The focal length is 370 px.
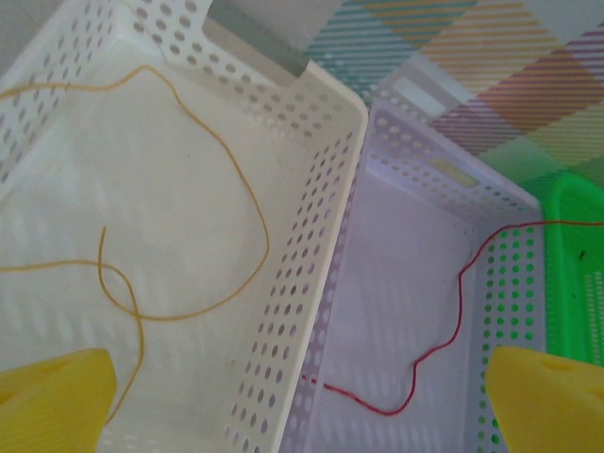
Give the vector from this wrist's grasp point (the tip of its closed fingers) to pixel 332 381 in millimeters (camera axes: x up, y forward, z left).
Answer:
(-102, 235, -31)

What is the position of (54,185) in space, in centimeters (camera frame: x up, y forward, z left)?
(2.9, 25.3, 16.7)

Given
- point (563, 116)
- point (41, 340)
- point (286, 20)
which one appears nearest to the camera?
point (41, 340)

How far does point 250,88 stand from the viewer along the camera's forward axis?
0.311 metres

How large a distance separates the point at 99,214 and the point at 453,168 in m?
0.323

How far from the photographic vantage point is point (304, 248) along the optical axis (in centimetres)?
28.6

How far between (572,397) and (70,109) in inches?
12.41

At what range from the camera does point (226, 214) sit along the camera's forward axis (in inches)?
12.24

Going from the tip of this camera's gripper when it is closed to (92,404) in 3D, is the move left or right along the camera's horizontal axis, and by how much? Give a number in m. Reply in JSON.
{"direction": "left", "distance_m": 0.048}

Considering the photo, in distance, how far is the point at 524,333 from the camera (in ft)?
1.241

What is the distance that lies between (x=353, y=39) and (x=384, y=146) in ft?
0.377

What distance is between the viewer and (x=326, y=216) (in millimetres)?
283

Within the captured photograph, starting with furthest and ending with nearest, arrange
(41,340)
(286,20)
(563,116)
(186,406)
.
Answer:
(563,116), (286,20), (186,406), (41,340)

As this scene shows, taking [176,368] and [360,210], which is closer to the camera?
[176,368]

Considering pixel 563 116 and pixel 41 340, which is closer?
pixel 41 340

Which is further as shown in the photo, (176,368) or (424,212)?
(424,212)

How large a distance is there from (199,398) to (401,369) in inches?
7.93

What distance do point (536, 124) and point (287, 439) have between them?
1.358 feet

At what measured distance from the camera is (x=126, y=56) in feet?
0.964

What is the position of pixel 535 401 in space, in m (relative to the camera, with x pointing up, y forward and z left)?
(-0.036, 0.076, -0.049)

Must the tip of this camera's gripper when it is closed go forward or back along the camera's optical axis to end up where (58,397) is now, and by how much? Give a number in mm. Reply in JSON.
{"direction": "back", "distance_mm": 19}

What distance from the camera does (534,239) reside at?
40.2 centimetres

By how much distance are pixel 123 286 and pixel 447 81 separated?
368 millimetres

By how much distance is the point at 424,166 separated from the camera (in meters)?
0.378

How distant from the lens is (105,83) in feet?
0.927

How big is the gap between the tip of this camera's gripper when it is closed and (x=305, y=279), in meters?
0.170

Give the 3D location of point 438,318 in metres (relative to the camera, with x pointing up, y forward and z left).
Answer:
(-0.100, 0.406, -0.156)
